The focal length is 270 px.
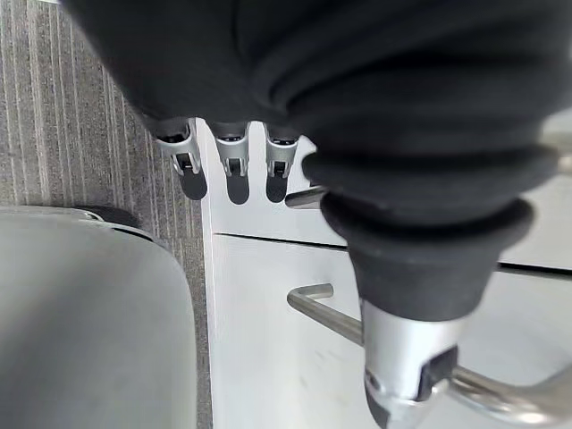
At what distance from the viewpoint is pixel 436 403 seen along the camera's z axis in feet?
0.43

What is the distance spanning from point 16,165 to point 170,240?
0.28 m

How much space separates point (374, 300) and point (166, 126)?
0.10 meters

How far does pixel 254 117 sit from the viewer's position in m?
0.08

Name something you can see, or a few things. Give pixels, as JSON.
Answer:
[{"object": "metal bar handle", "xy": [327, 314]}]

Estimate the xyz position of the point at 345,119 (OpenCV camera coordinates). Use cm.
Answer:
(0.9, -1.9, 4.9)

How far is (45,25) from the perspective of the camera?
1.513 feet

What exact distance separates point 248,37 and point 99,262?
0.556 feet

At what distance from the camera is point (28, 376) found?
0.10 metres

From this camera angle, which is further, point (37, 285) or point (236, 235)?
point (236, 235)

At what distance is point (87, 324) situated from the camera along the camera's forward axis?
128 mm

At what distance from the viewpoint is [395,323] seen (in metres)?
0.07

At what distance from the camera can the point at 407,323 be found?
0.06 metres

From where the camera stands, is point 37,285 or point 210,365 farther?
point 210,365

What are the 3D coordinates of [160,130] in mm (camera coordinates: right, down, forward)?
(-58, -40, 119)

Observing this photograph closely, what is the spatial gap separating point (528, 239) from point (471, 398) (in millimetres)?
64

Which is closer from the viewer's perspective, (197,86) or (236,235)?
(197,86)

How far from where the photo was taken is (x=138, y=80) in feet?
0.23
